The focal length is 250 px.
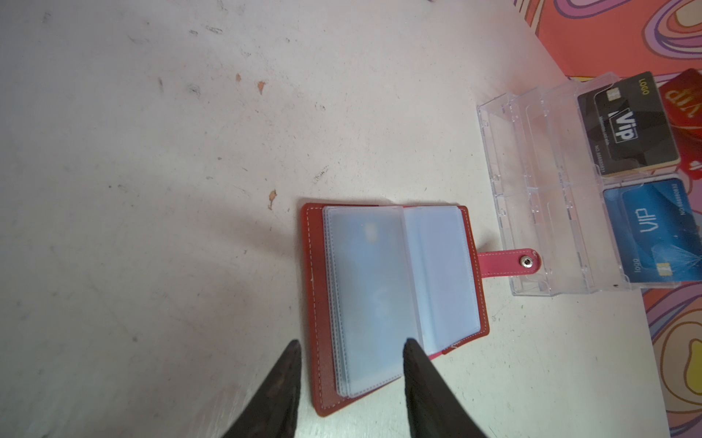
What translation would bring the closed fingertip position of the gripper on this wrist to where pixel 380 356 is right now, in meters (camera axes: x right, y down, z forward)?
(0.016, 0.025, 0.048)

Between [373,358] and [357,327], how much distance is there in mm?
19

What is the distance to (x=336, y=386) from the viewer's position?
0.13 m

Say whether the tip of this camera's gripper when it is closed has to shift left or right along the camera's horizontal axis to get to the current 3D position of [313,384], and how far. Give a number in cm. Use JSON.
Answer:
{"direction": "left", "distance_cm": 2.0}

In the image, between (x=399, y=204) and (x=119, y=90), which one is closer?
(x=119, y=90)

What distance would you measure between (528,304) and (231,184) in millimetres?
301

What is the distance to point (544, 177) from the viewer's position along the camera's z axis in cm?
26.6

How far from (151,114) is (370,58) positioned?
0.16 metres

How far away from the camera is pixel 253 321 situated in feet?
0.39

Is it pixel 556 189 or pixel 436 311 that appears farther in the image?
pixel 556 189

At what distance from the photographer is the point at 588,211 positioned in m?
0.25

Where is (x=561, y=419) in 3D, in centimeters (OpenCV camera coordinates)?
(21.4, 19.7, 25.4)

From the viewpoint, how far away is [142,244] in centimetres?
10.3

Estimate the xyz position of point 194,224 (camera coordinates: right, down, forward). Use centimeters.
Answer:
(-7.4, 0.4, 11.4)

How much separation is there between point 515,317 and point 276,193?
9.97 inches

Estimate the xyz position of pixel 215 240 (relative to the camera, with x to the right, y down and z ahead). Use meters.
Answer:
(-0.066, 0.011, 0.118)

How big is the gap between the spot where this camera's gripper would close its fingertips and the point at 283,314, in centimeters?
5.0

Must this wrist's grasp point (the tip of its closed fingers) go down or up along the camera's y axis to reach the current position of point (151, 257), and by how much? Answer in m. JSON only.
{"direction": "up", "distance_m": 0.034}

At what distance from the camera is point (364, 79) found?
0.635ft

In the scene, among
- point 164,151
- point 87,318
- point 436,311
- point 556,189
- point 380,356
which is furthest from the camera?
point 556,189

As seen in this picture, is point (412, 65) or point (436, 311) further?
point (412, 65)

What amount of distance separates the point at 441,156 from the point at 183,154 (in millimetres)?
198

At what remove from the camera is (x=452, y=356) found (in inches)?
7.41

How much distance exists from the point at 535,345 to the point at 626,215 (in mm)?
148

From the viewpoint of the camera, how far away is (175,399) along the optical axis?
9.9 centimetres

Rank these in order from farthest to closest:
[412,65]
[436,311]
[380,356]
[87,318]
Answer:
1. [412,65]
2. [436,311]
3. [380,356]
4. [87,318]

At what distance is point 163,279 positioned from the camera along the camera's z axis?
10.5 cm
